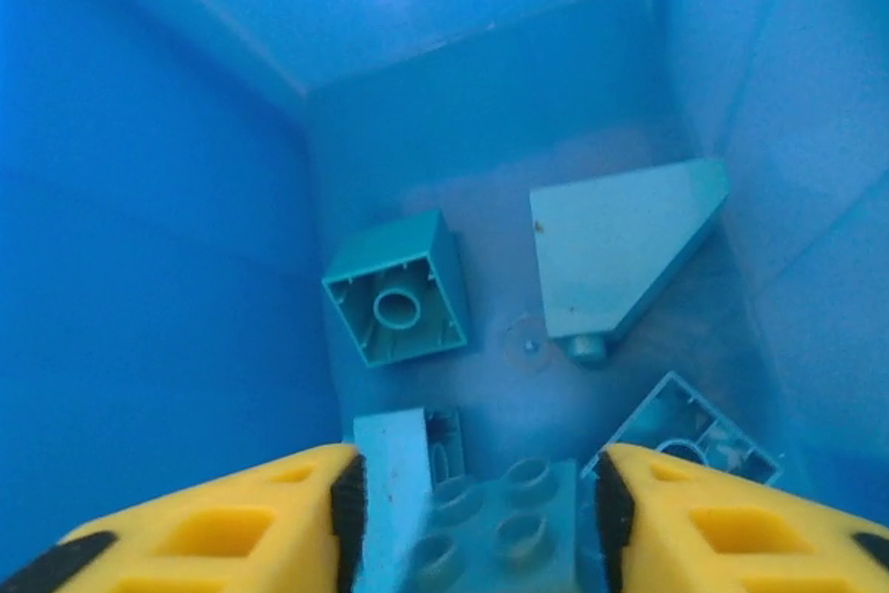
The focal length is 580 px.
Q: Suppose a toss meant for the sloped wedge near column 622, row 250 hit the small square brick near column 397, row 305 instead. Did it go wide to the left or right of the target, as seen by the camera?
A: Left.
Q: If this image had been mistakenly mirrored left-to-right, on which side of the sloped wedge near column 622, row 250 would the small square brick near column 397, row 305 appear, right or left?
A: Right.
